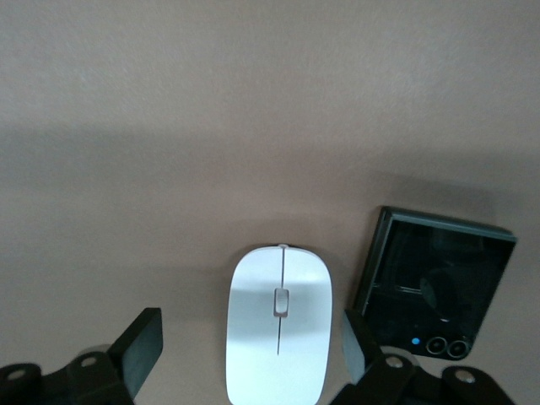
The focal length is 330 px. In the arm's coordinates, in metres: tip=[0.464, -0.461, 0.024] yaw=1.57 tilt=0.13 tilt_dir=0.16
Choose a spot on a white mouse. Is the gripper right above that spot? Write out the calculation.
White mouse: at (279, 332)
Going straight down, the gripper lands at: (252, 318)
Error right in the picture ≈ 0.014 m
Error up in the picture ≈ -0.008 m
Picture right, in the arm's axes = (cos(yaw), sin(yaw)) = (cos(1.57), sin(1.57)) = (0.001, 1.000)
Picture up, in the arm's axes = (-sin(yaw), cos(yaw)) = (-1.000, 0.001)
Move = error right × picture right + error up × picture up = 0.014 × (0.001, 1.000) + (-0.008) × (-1.000, 0.001) = (0.008, 0.014) m
Target = tip + move = (0.464, -0.461) + (0.008, 0.014) = (0.472, -0.447) m
Distance to move = √(0.008² + 0.014²) = 0.016 m
Lined up (within 0.02 m)? 0.016 < 0.02, so yes
